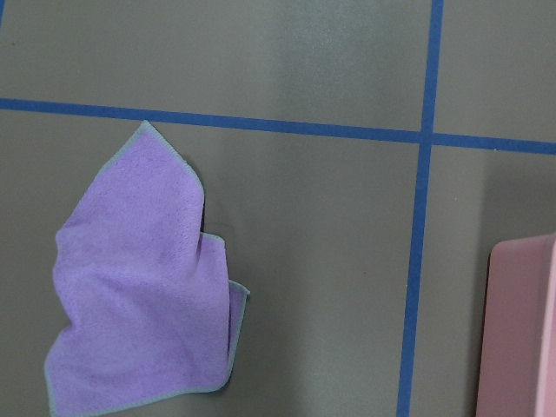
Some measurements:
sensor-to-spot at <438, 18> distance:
345 millimeters
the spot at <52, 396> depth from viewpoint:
343 millimeters
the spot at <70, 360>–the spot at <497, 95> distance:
419 millimeters
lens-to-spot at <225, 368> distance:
325 millimeters
